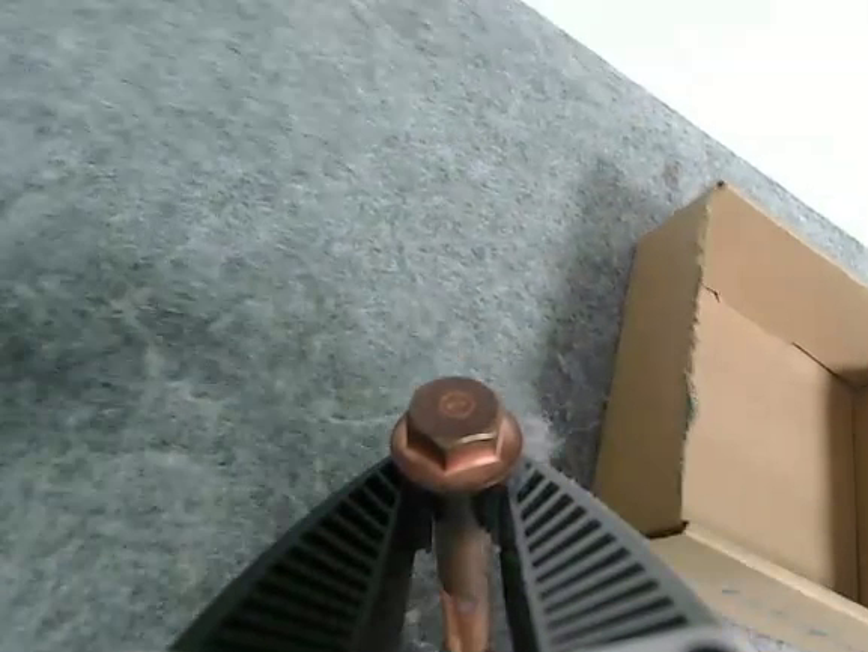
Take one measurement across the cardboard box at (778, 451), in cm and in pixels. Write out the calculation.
Actual span ~ 16.1 cm
Opposite edges: (778, 225), (778, 637)
Span in the image = 637 - 225 = 412 px
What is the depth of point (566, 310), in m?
0.277
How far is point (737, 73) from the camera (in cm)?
34.8
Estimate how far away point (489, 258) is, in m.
0.266
